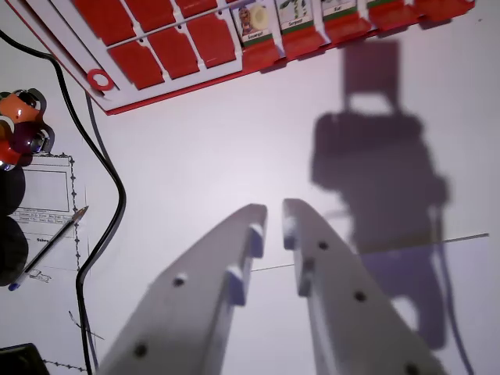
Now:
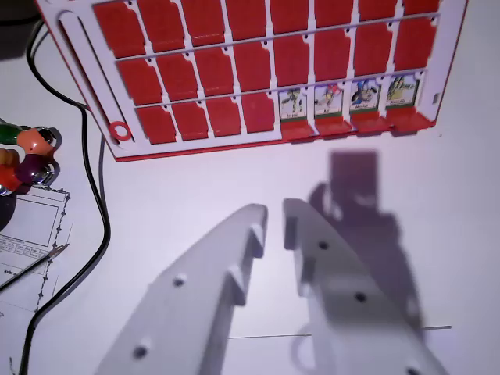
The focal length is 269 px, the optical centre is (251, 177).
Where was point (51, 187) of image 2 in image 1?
[52, 153]
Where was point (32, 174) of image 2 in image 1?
[28, 143]
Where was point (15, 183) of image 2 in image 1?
[14, 156]
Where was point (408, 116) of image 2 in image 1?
[439, 1]
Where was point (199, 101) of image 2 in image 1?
[179, 26]
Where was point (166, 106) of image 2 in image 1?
[141, 40]
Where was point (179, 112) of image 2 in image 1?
[158, 44]
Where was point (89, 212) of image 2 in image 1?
[97, 172]
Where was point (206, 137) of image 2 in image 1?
[197, 70]
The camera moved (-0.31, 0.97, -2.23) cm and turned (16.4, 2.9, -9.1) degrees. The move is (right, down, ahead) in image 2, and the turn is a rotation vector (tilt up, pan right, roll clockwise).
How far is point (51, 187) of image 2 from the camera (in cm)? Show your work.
Match in image 1: (52, 153)
Lens distortion: small
With the camera's turn undone = (52, 153) rotated by (-16.4, -2.9, 9.1) degrees = (31, 197)
Shift in x = 31 - 51 = -20 px
Pixels from centre = 31 - 251 = -220 px
Depth = (focal length * move right - pixels from centre * move ahead) / shift = (269 * (-0.31) - (-220) * (-2.23)) / (-20) = (-83.39 - 490.6) / (-20) = -573.99 / (-20) = 28.7 cm
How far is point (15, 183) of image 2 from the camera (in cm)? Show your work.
Match in image 1: (14, 156)
Lens distortion: small
With the camera's turn undone = (14, 156) rotated by (-16.4, -2.9, 9.1) degrees = (-10, 194)
Shift in x = -10 - 15 = -25 px
Pixels from centre = -10 - 251 = -261 px
Depth = (focal length * move right - pixels from centre * move ahead) / shift = (269 * (-0.31) - (-261) * (-2.23)) / (-25) = (-83.39 - 582.03) / (-25) = -665.42 / (-25) = 26.6 cm
